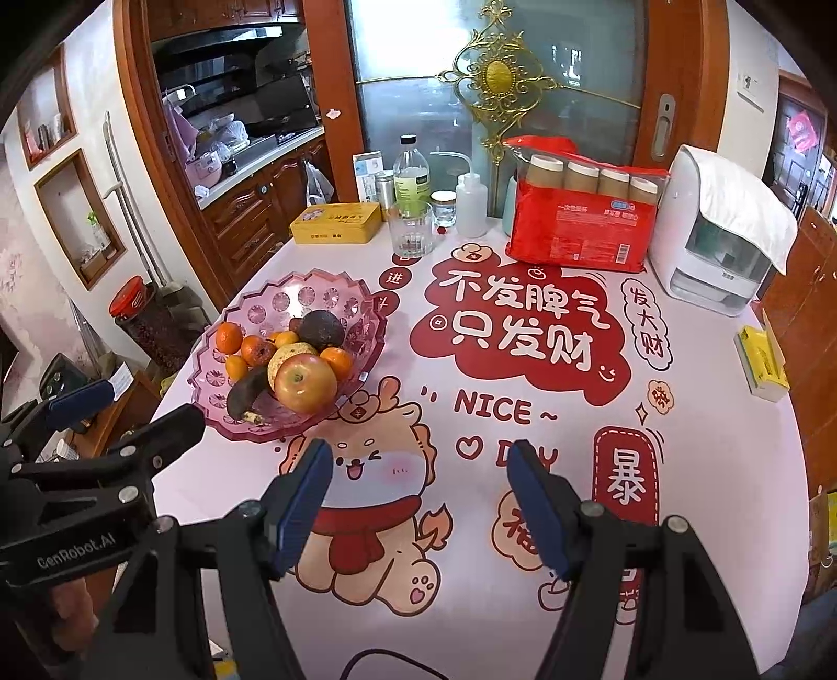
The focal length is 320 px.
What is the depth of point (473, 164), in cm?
60.6
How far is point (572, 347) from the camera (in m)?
0.420
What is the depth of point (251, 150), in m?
1.180
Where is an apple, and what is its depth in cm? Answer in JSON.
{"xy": [306, 383], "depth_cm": 30.4}
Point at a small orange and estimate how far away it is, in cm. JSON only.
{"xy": [228, 336], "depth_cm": 37.7}
